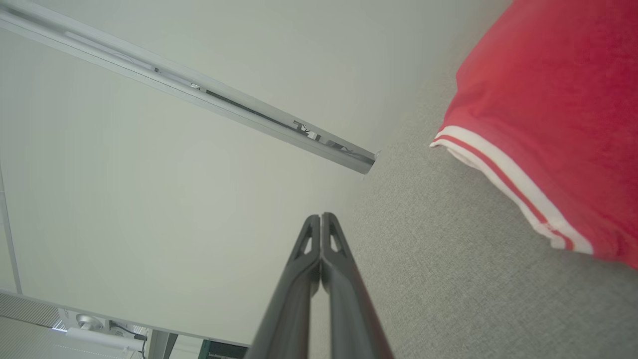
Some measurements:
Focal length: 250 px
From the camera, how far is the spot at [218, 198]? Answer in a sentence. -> The range from the camera to the spot at [218, 198] is 78.2 cm.
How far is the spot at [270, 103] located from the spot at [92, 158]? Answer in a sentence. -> The spot at [92, 158] lies at a distance from the spot at [270, 103] of about 56.3 cm.
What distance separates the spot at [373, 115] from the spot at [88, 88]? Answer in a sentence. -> Measured point to point, the spot at [373, 115] and the spot at [88, 88] are 76.6 cm apart.
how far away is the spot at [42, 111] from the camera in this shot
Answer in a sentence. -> The spot at [42, 111] lies at roughly 64.0 cm from the camera.
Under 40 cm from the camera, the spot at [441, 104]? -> yes
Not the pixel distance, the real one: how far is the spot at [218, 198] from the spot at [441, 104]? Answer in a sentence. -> A string stretched from the spot at [218, 198] to the spot at [441, 104] would measure 68.2 cm.
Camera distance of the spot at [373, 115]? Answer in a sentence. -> The z-distance from the camera to the spot at [373, 115] is 68.2 cm.
